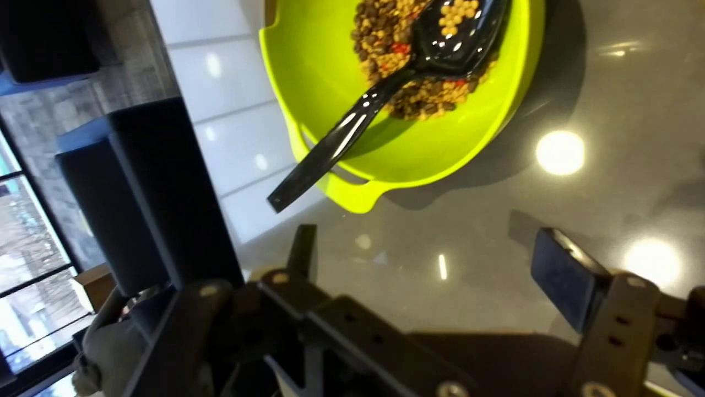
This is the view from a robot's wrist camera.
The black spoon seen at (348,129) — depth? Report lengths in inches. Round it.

11

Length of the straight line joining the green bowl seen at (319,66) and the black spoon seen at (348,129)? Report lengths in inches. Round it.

3

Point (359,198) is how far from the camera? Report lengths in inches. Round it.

12

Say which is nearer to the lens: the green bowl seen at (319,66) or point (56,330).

green bowl seen at (319,66)

